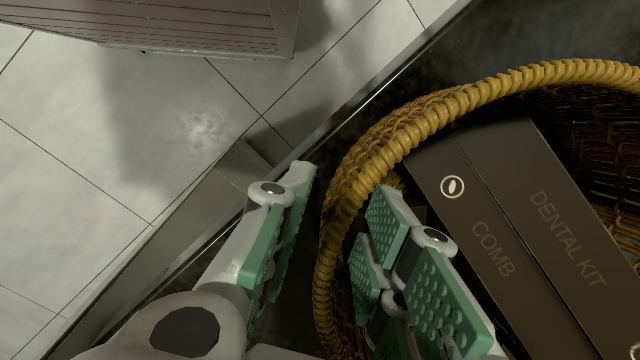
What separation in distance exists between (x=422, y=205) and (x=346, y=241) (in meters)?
0.05

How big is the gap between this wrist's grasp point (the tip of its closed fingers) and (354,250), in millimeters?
26

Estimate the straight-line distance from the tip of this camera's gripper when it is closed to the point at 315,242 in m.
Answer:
0.07

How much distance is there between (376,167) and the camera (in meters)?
0.10

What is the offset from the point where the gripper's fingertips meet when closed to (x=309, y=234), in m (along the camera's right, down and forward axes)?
(-0.014, 0.014, 0.058)

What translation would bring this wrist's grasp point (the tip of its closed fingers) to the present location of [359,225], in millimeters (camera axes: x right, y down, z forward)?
(17, 2, 29)

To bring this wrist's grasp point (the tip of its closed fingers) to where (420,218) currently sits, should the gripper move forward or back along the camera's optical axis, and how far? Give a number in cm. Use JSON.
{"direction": "forward", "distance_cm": 3.2}

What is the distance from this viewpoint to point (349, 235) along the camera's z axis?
6.19 inches

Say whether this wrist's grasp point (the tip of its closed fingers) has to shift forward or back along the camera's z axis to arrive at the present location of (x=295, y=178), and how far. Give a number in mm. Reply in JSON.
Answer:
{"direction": "back", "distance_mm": 22}

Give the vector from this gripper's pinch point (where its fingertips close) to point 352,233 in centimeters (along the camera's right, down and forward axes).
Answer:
(1.3, 0.7, 3.0)

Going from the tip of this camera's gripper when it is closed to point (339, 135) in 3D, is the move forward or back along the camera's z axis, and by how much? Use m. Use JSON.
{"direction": "forward", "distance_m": 0.035}

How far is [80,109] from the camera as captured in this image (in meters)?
0.85

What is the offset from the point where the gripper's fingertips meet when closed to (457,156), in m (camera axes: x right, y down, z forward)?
(0.069, -0.038, 0.016)

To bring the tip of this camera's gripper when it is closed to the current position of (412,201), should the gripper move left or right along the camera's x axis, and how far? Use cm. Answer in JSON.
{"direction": "right", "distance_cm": 5.2}

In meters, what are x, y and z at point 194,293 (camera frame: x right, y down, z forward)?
(-0.020, 0.018, 0.040)

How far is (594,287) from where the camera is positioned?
13.4 centimetres

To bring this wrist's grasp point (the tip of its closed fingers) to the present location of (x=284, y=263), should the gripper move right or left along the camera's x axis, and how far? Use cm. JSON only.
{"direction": "left", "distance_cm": 2.0}

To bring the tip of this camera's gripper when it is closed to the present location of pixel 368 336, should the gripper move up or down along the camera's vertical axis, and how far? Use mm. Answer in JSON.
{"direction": "down", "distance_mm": 37}
